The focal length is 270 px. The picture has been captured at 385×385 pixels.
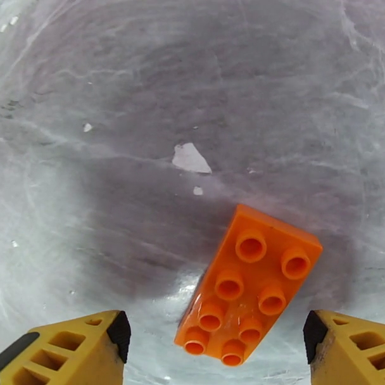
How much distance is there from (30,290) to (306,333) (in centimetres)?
14.1

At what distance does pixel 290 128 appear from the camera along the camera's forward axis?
0.260 feet

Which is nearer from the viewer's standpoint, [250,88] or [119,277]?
[250,88]

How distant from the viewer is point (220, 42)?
0.251ft

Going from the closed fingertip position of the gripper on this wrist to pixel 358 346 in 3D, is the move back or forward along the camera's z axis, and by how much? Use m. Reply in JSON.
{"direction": "back", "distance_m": 0.025}

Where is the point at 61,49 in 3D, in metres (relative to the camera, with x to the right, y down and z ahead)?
(-0.055, -0.058, 0.086)

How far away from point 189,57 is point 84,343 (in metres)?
0.095

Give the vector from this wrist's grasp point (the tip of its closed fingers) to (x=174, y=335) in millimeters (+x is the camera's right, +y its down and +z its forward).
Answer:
(-19, 15, 18)

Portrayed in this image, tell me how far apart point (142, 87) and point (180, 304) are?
84mm

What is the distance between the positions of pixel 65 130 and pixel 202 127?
54 millimetres

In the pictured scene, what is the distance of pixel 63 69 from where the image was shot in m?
0.087

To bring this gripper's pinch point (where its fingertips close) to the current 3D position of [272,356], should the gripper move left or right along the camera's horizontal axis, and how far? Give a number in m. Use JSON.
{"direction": "right", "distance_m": 0.026}

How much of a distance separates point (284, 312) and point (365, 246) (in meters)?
0.042

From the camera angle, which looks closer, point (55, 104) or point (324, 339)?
point (324, 339)

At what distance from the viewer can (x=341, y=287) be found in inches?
3.48

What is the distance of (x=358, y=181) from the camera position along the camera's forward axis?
7.9cm

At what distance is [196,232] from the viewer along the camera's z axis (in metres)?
0.093

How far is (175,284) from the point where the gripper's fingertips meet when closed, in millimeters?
24

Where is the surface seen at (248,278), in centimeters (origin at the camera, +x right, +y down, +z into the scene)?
(1.8, 2.8, 8.1)

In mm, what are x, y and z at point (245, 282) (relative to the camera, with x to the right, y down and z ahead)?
(17, 29, 82)

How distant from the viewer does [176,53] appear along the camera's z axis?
3.14 inches

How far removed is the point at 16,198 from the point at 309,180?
12.7cm

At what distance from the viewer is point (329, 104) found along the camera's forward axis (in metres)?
0.075

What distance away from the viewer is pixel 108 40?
0.269ft

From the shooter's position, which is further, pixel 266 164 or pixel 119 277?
pixel 119 277
